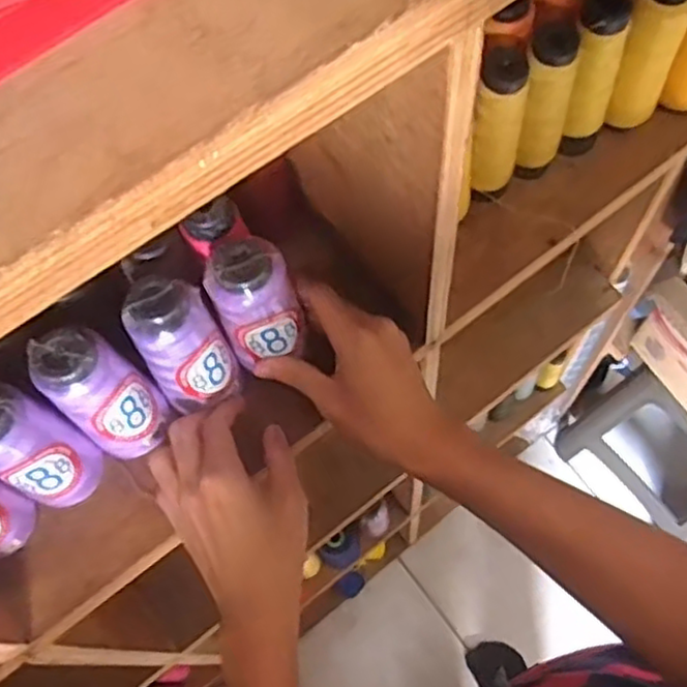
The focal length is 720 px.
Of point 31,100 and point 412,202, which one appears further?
point 412,202

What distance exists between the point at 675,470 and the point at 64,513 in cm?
133.3

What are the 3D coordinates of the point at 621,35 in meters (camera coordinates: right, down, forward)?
(0.184, -0.199, 0.489)

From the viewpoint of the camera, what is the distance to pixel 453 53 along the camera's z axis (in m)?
0.283

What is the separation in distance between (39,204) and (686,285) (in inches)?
31.96

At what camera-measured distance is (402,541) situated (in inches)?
51.11

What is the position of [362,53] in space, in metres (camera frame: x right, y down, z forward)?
(0.008, -0.093, 0.250)

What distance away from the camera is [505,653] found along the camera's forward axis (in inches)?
49.58

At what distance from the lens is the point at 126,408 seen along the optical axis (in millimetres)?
434

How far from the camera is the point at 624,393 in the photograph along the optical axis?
4.281ft

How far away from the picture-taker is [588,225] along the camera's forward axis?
0.546m

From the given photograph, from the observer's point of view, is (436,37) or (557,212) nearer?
(436,37)

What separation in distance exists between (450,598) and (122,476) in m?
1.010

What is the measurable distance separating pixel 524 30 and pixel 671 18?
0.324 feet

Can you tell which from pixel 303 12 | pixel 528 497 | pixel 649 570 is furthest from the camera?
pixel 528 497

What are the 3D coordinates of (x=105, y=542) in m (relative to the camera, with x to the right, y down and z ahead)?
(-0.155, 0.132, 0.471)

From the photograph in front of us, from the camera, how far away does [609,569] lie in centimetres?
37.3

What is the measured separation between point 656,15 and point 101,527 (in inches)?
19.46

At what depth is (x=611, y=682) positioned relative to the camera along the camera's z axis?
45.7 centimetres

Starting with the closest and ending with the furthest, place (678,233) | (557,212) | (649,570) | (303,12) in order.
(303,12), (649,570), (557,212), (678,233)

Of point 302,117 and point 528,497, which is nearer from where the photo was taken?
point 302,117

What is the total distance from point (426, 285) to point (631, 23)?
0.763 ft

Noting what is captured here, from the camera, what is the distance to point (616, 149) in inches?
22.17
